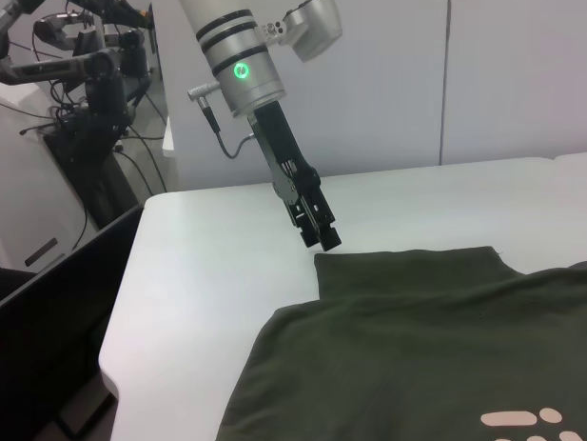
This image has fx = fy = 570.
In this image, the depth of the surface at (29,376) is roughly 26 inches.
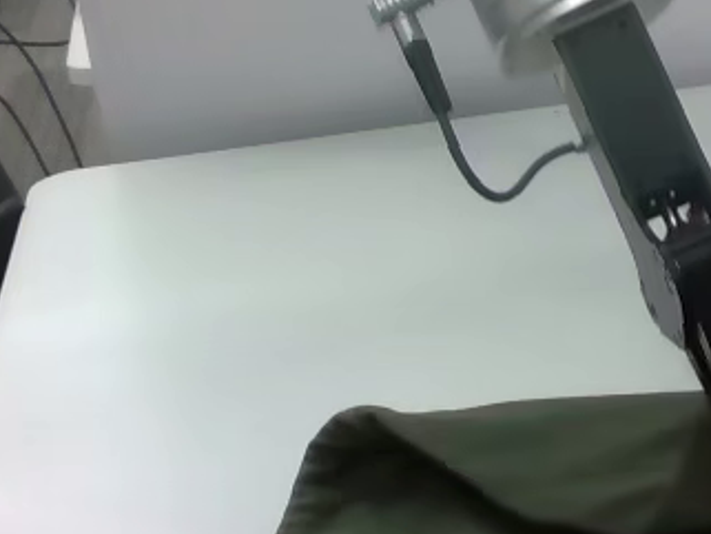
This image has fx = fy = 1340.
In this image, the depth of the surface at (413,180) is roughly 30 inches.
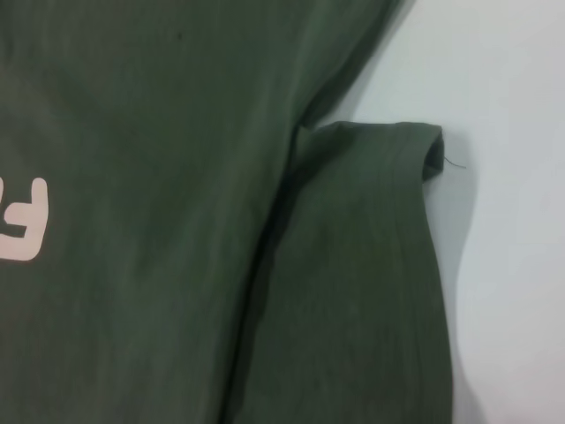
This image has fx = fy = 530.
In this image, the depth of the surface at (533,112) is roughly 10 inches.
